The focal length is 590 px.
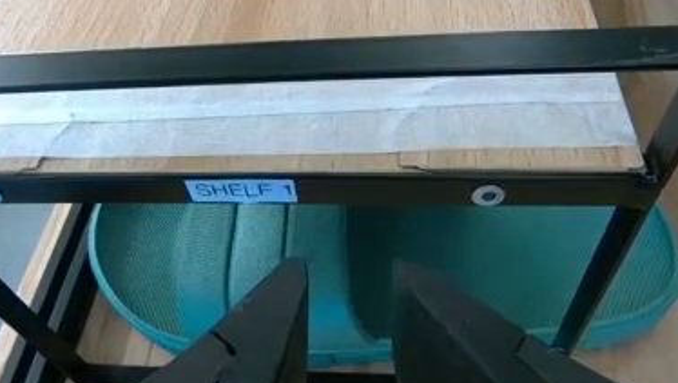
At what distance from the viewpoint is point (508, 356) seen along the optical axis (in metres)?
0.070

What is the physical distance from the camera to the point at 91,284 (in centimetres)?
28.9

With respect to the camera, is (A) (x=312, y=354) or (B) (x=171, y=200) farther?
(A) (x=312, y=354)

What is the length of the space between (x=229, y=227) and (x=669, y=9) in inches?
12.69

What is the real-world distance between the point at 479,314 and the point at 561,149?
6.6 centimetres

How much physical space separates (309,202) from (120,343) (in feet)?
0.572

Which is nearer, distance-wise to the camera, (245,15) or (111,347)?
(245,15)

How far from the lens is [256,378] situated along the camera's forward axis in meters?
0.064

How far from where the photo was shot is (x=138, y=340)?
274mm

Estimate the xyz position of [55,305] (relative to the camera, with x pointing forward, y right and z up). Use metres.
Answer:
(0.270, -0.134, -0.054)

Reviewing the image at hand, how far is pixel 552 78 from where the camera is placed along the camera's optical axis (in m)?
0.148

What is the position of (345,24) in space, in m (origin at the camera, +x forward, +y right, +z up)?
(0.168, 0.002, 0.048)

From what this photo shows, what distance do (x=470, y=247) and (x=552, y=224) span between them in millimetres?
38

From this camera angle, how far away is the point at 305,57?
0.402 feet

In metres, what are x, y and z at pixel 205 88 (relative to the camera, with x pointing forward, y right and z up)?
(0.158, -0.036, 0.028)

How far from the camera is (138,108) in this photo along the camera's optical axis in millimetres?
156

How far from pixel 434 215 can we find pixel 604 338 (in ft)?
0.282

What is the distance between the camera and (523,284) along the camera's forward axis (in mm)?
252

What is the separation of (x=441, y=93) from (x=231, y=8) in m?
0.073

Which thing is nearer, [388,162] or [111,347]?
[388,162]

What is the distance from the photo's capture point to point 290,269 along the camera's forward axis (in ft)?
0.325

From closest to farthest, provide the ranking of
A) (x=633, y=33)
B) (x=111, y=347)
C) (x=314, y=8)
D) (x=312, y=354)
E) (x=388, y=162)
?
(x=633, y=33)
(x=388, y=162)
(x=314, y=8)
(x=312, y=354)
(x=111, y=347)

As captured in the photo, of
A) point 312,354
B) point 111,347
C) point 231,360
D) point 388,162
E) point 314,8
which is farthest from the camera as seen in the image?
point 111,347
